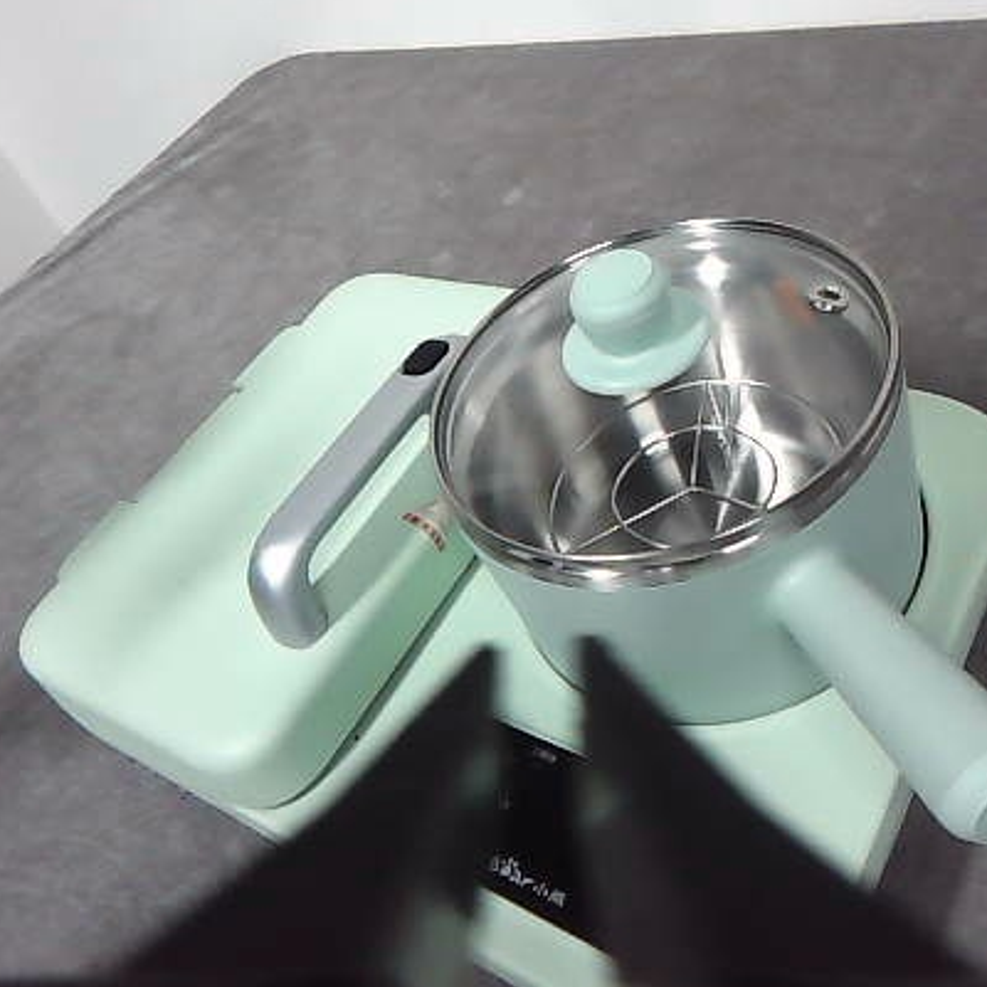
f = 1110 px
Measured left/right from the fingertips, the mint-green griddle sits 150 mm left.
Counting only the direction the gripper points, the mint-green griddle is ahead of the jaw tips by 270 mm.
